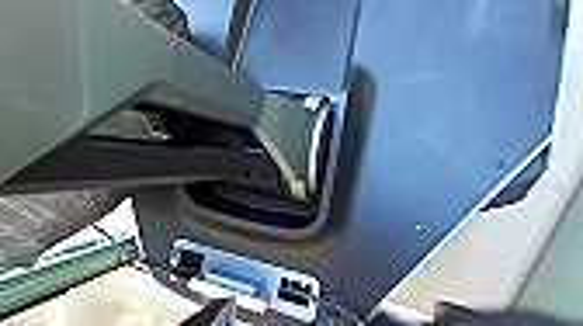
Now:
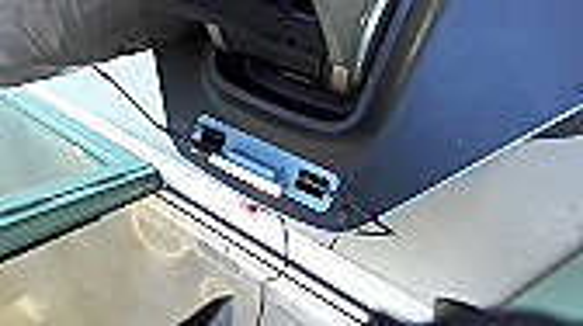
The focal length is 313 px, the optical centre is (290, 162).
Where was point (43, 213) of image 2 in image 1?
out of view
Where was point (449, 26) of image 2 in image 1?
[380, 131]
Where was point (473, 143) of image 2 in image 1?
[431, 226]
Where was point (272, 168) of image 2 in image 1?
[253, 282]
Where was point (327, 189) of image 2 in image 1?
[311, 294]
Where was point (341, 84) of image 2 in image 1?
[301, 195]
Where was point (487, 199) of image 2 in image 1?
[470, 270]
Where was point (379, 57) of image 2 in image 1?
[329, 165]
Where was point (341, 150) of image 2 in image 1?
[315, 253]
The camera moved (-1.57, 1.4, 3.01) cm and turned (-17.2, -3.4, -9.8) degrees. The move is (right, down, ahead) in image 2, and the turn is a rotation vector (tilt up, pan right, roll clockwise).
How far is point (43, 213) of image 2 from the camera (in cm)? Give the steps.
Same point in image 1: out of view, so can't triangulate
Depth ≈ 73.8 cm
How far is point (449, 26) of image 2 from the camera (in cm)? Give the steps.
Same point in image 1: (380, 131)
Lens distortion: small
Corrected for the turn = (380, 131) rotated by (17.2, 3.4, 9.8) degrees = (421, 49)
Shift in x = 421 - 449 = -28 px
Pixels from centre = 421 - 290 = 131 px
Depth = (focal length * move right - pixels from centre * move ahead) / shift = (313 * (-1.57) - 131 * 3.01) / (-28) = (-491.41 - 394.31) / (-28) = -885.72 / (-28) = 31.6 cm
